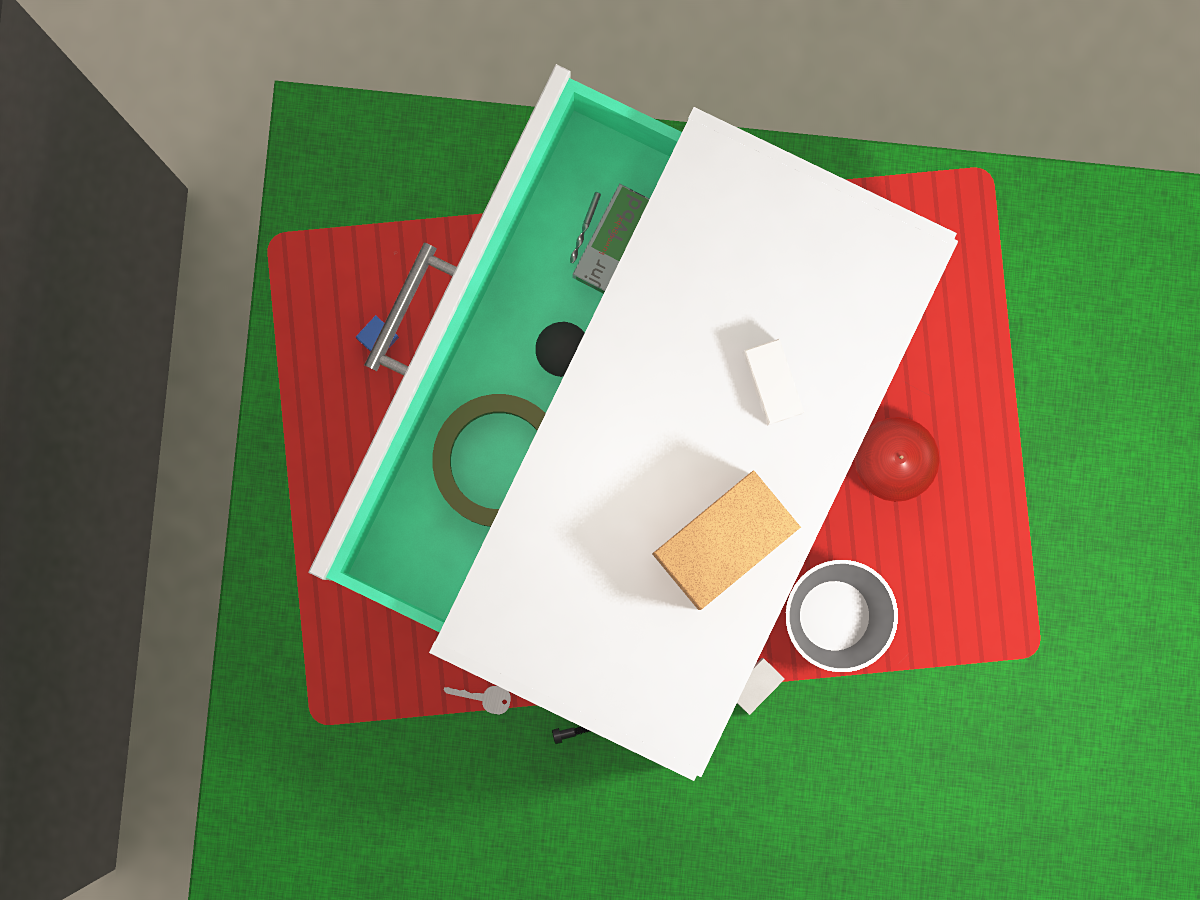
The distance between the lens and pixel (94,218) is 3.06 m.
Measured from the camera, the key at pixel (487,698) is 2.75 m away.
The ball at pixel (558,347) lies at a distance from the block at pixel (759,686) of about 0.35 m.
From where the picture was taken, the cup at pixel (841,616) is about 2.75 m away.
